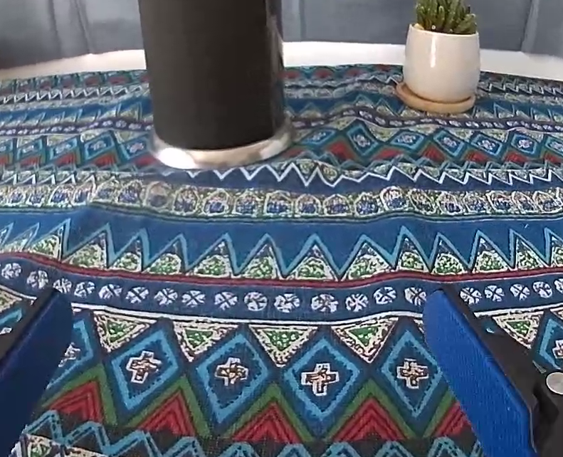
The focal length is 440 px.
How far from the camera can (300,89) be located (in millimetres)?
446

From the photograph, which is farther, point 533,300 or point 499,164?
point 499,164

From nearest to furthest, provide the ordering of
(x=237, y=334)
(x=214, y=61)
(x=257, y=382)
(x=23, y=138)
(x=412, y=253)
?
(x=257, y=382) < (x=237, y=334) < (x=412, y=253) < (x=214, y=61) < (x=23, y=138)

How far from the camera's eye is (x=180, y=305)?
20.1 centimetres

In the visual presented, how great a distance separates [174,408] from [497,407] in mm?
119

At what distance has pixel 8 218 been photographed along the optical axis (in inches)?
10.06

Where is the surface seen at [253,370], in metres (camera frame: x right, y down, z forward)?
(-0.011, 0.057, 0.170)

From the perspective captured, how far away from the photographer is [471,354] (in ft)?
0.29

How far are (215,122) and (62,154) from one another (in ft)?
0.47

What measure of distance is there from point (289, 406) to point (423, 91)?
334 millimetres

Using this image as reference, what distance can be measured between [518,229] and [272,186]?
0.16 metres

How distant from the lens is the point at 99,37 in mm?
612

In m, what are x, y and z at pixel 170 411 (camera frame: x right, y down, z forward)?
(-0.040, 0.070, 0.153)

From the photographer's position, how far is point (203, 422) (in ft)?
0.49

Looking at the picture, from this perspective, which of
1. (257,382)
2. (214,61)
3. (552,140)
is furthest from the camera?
(552,140)

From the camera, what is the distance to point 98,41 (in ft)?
2.02

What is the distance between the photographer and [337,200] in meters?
0.27

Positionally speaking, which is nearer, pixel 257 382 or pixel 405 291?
pixel 257 382

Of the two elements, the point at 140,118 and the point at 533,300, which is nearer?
the point at 533,300

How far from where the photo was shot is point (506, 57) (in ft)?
1.83

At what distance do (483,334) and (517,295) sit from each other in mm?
129

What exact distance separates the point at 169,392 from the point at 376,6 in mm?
560

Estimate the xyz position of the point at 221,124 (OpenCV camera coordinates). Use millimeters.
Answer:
(-42, -72, 301)
